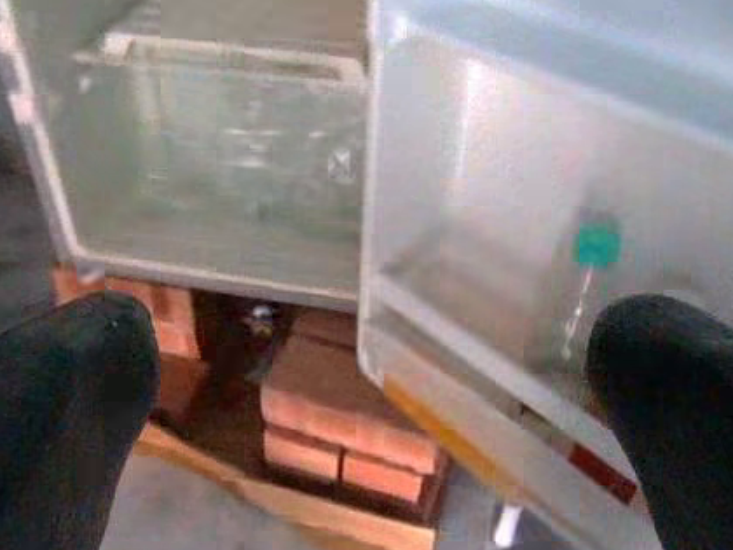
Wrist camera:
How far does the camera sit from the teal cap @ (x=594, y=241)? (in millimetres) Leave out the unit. 475
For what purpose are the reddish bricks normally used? Building walls and other structures.
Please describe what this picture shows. Two dark gripper fingers frame a blurry view of an open, pale appliance-like compartment with a clear panel, a teal item inside its right-hand part, and reddish bricks beneath it.
